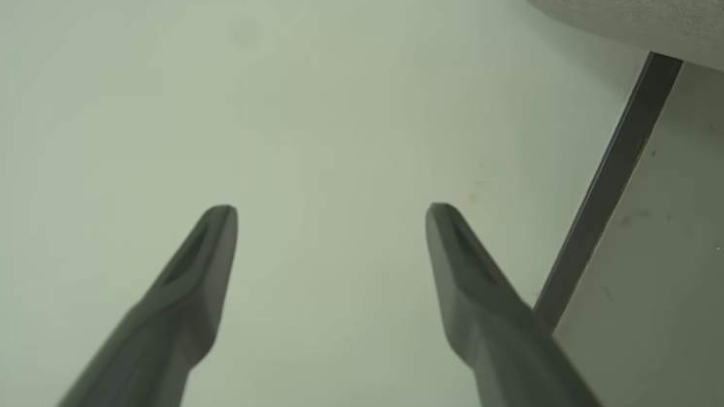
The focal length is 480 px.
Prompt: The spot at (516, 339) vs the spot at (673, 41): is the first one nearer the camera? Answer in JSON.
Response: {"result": true}

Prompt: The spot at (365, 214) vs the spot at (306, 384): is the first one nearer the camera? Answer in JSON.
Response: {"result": true}

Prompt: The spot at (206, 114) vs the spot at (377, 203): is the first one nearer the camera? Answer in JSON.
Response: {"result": true}

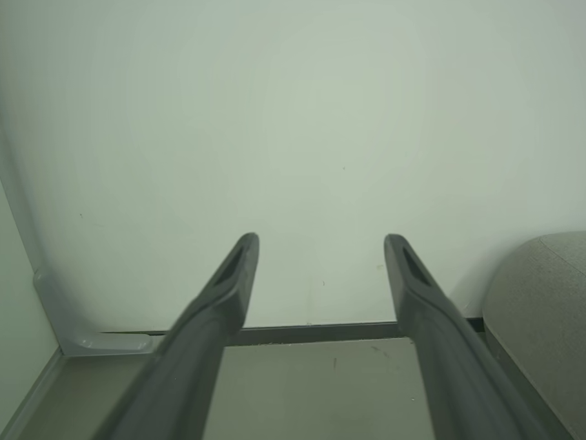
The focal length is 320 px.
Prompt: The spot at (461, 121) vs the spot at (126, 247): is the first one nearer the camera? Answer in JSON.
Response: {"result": true}

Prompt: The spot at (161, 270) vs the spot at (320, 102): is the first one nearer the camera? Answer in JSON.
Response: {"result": false}

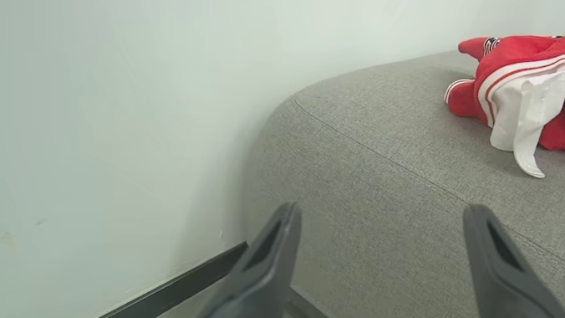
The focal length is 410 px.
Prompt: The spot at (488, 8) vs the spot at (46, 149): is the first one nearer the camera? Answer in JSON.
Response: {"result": false}

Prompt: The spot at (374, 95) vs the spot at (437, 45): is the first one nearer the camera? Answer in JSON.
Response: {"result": true}

